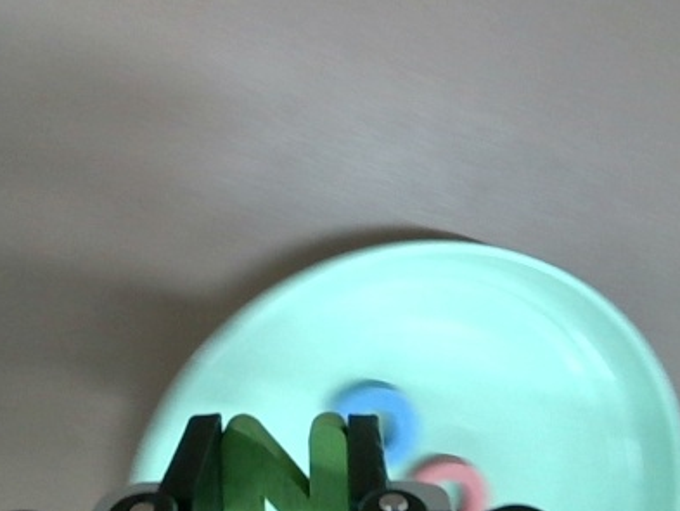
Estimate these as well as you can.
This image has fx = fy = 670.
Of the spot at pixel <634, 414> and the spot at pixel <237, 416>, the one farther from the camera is the spot at pixel <634, 414>.
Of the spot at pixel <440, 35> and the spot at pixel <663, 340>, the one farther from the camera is the spot at pixel <663, 340>.
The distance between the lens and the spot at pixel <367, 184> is 0.24m.
